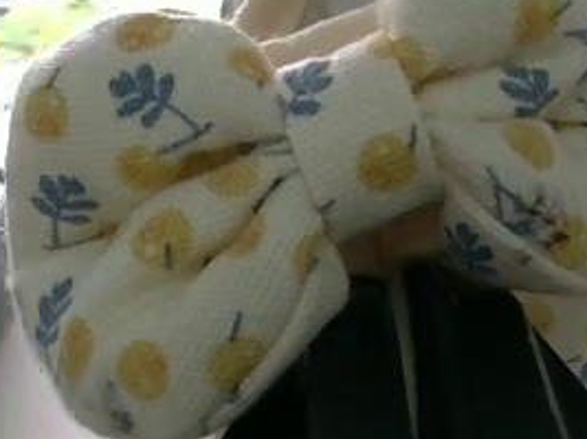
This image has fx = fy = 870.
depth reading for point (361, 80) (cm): 7.1
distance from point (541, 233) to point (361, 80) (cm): 2.0
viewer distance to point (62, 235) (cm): 7.3
